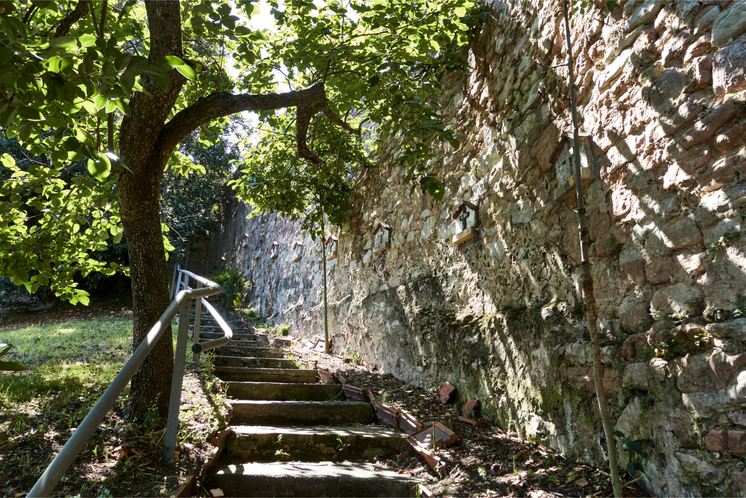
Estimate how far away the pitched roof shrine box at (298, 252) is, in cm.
704.3
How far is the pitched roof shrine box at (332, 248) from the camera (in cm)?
590.2
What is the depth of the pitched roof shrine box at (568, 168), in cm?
218.8
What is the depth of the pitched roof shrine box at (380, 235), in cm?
462.1
